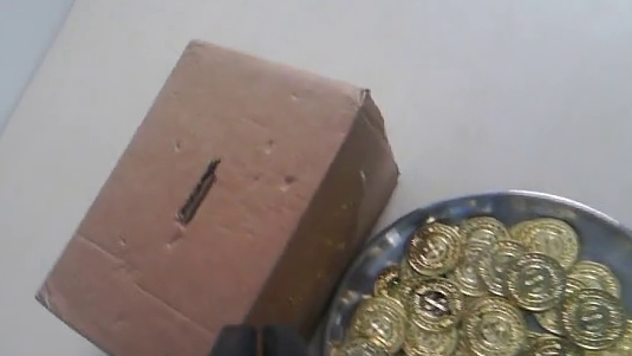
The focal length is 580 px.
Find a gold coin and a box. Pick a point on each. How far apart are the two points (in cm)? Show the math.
Gold coin: at (536, 277), depth ≈ 34.0 cm
Box: at (253, 180), depth ≈ 32.5 cm
Offset across the image ≈ 17.4 cm
Depth offset = 34.0 - 32.5 = 1.5 cm
Total distance = √(offset across the image² + depth offset²) = √(17.4² + 1.5²) = 17.5 cm
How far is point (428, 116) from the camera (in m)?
0.413
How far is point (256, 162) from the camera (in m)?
0.328
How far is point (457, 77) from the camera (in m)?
0.415
